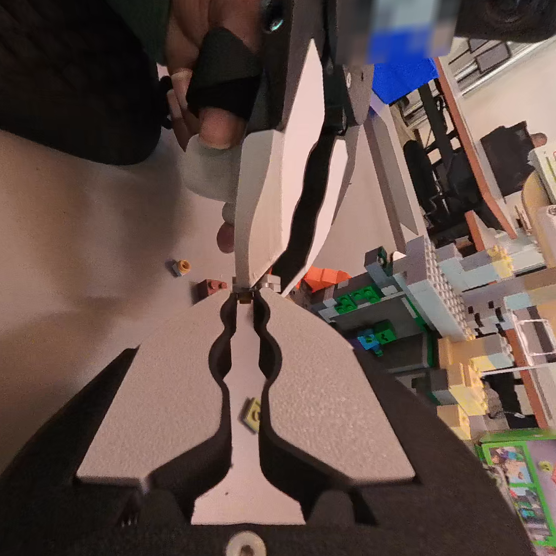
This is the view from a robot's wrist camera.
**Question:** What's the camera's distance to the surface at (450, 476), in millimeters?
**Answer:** Roughly 63 mm

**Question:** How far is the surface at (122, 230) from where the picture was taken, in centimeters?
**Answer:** Roughly 17.8 cm

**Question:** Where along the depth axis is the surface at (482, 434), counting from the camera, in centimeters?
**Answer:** Roughly 54.3 cm

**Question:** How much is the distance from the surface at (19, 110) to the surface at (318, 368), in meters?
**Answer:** Roughly 0.168 m

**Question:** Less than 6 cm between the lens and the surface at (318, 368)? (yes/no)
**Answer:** No

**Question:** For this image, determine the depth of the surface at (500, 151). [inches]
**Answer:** Roughly 102.8 in

